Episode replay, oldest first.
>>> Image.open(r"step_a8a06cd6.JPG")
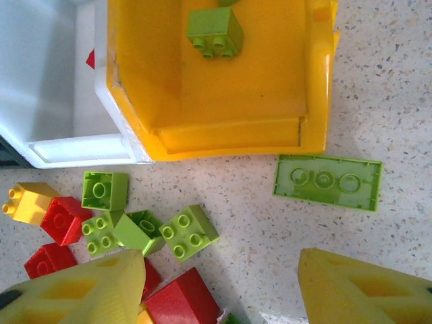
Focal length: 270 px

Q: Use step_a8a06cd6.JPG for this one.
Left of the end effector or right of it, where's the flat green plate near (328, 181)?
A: right
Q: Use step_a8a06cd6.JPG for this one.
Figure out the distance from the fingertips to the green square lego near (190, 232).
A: ~10.4 centimeters
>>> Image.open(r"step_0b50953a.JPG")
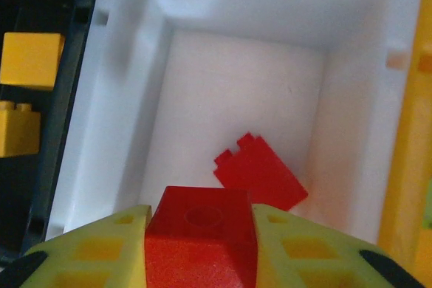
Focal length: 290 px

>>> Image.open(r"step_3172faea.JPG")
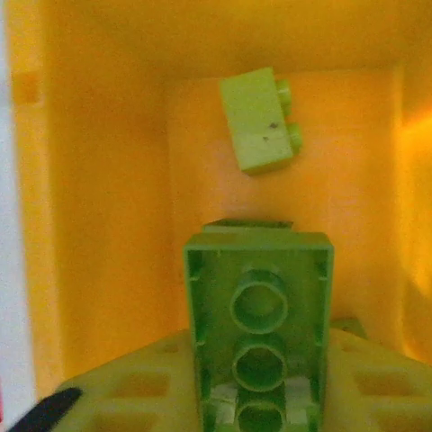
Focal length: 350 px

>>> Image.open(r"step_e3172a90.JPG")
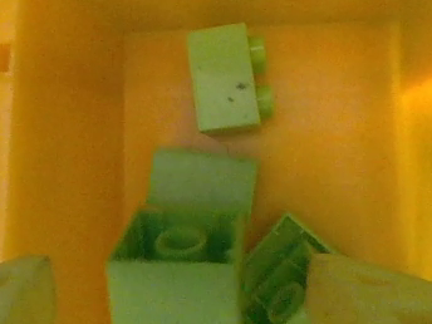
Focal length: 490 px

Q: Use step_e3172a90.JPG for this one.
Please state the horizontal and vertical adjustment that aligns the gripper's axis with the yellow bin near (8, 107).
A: 4.0 centimeters to the left, then 2.0 centimeters up
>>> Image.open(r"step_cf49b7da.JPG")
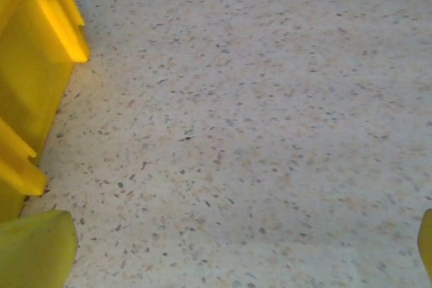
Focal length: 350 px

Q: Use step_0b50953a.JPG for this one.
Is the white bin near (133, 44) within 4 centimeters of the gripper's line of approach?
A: no
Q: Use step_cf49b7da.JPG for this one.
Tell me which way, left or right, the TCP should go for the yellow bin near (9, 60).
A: left
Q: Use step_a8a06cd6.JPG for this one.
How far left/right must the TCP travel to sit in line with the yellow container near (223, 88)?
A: 0.3 centimeters to the right
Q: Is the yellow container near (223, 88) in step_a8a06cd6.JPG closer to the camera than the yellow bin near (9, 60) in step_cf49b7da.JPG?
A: no
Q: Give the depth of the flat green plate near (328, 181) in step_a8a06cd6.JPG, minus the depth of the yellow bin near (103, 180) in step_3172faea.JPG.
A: 7.1 centimeters
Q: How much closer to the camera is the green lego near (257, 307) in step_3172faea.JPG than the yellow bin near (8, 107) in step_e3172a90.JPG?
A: 3.9 centimeters
